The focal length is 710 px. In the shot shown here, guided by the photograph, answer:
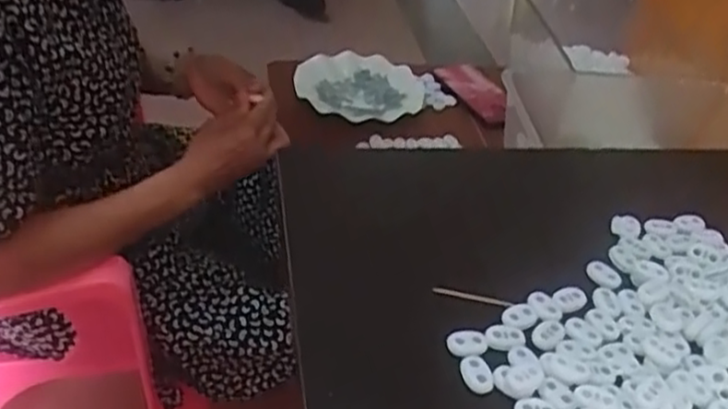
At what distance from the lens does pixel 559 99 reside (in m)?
0.906

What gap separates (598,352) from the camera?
1.318 ft

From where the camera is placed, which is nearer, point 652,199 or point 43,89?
point 652,199

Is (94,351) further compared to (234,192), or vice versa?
(234,192)

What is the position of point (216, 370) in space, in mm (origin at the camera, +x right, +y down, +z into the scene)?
(-186, 210, 898)

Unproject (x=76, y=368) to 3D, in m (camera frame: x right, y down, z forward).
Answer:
(-0.365, 0.209, 0.907)

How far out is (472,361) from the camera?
388mm

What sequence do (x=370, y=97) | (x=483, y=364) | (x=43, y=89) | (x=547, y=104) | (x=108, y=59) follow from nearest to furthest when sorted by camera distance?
1. (x=483, y=364)
2. (x=43, y=89)
3. (x=108, y=59)
4. (x=547, y=104)
5. (x=370, y=97)

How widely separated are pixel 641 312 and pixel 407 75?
739mm

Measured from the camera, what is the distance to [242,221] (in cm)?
117.3

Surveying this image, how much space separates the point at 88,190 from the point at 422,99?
0.487 m

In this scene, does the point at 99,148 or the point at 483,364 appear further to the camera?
the point at 99,148

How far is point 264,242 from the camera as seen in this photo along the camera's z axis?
119.0 centimetres

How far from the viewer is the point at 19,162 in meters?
0.681

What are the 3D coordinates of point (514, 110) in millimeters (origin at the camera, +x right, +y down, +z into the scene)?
(192, -120, 909)

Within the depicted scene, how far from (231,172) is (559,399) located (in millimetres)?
508

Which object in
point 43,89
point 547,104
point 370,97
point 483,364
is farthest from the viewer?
point 370,97

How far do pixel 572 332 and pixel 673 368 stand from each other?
0.056 metres

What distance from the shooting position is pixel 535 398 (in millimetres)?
372

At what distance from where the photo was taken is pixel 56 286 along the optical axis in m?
0.741

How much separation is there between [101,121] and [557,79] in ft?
1.796

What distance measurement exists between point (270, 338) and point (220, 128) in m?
0.265

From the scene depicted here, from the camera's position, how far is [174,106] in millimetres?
1058
